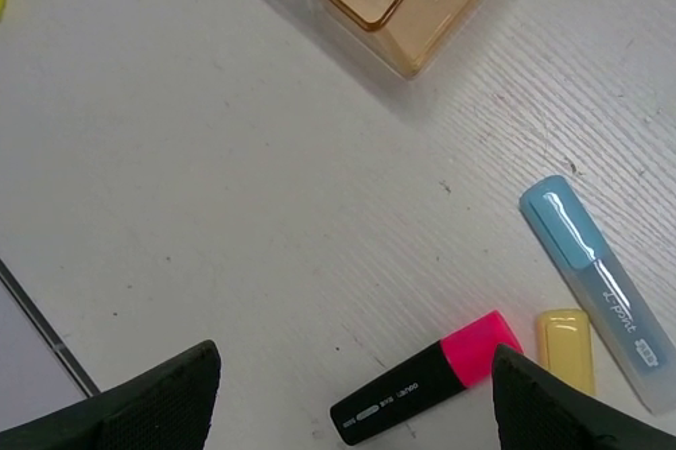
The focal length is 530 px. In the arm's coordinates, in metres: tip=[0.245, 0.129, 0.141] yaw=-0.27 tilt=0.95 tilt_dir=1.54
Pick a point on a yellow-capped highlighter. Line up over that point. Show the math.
Yellow-capped highlighter: at (566, 356)
Going straight down, the gripper lands at: (439, 334)
Error right in the image ≈ 0.059 m
Error up in the image ≈ -0.008 m
Image right, in the arm's axes = (cos(yaw), sin(yaw)) = (cos(-0.27), sin(-0.27)) = (0.964, -0.267)
Image up, in the arm's axes = (-sin(yaw), cos(yaw)) = (0.267, 0.964)
Move = error right × image right + error up × image up = 0.059 × (0.964, -0.267) + (-0.008) × (0.267, 0.964) = (0.055, -0.023) m
Goal = tip + move = (0.245, 0.129) + (0.055, -0.023) = (0.300, 0.106) m
Distance to move = √(0.055² + (-0.023)²) = 0.060 m
Lined up to begin with (within 0.02 m)? 0.060 ≥ 0.02, so no
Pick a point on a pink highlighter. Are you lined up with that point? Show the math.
Pink highlighter: at (451, 365)
Going straight down, the gripper lands at: (439, 334)
Error right in the image ≈ 0.007 m
Error up in the image ≈ -0.015 m
Image right, in the arm's axes = (cos(yaw), sin(yaw)) = (cos(-0.27), sin(-0.27)) = (0.964, -0.267)
Image up, in the arm's axes = (-sin(yaw), cos(yaw)) = (0.267, 0.964)
Move = error right × image right + error up × image up = 0.007 × (0.964, -0.267) + (-0.015) × (0.267, 0.964) = (0.003, -0.016) m
Goal = tip + move = (0.245, 0.129) + (0.003, -0.016) = (0.248, 0.113) m
Distance to move = √(0.003² + (-0.016)²) = 0.016 m
Lined up (within 0.02 m)? 0.016 < 0.02, so yes
